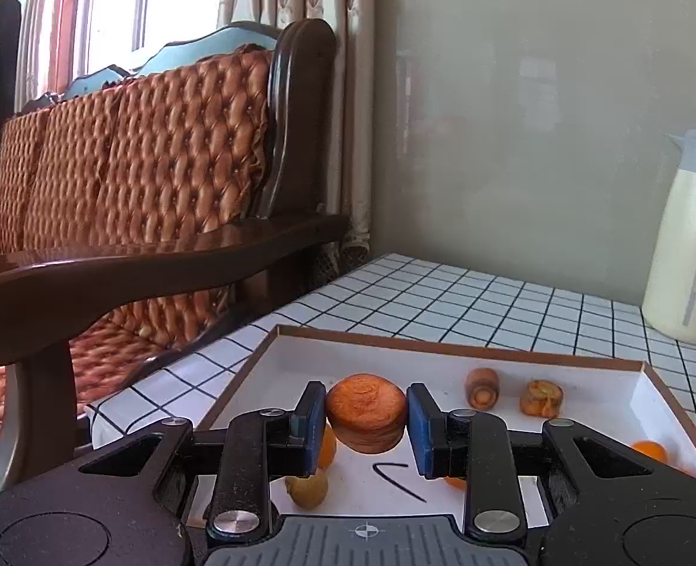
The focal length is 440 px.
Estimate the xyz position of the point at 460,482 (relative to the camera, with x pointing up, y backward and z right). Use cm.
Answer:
(-12.5, -25.2, 6.9)

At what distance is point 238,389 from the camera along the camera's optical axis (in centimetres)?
29.7

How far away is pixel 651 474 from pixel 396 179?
0.736m

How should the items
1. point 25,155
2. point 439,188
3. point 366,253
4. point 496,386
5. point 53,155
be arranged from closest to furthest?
point 496,386 → point 439,188 → point 366,253 → point 53,155 → point 25,155

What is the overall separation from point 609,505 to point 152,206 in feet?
2.725

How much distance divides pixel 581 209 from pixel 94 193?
995mm

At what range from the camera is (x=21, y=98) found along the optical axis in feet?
4.499

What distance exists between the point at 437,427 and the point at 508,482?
33 millimetres

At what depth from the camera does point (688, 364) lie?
39.9 cm

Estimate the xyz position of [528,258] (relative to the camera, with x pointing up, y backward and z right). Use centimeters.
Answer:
(4.0, -67.4, 29.1)

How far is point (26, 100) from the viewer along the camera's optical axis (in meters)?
1.354

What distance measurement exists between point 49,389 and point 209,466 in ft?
1.229

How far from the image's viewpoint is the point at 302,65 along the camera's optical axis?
0.636 m

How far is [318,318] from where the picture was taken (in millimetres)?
504

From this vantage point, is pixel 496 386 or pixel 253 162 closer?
pixel 496 386

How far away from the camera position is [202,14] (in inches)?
40.26

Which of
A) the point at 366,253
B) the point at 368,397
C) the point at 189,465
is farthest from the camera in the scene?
the point at 366,253

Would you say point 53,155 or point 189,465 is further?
point 53,155

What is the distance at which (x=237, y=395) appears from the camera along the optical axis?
11.55 inches

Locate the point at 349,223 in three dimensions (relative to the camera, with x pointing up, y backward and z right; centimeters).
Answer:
(10.4, -77.8, 0.3)

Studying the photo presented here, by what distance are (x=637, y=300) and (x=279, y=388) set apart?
562mm

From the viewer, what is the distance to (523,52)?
59.1 cm

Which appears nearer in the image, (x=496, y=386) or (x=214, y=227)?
(x=496, y=386)
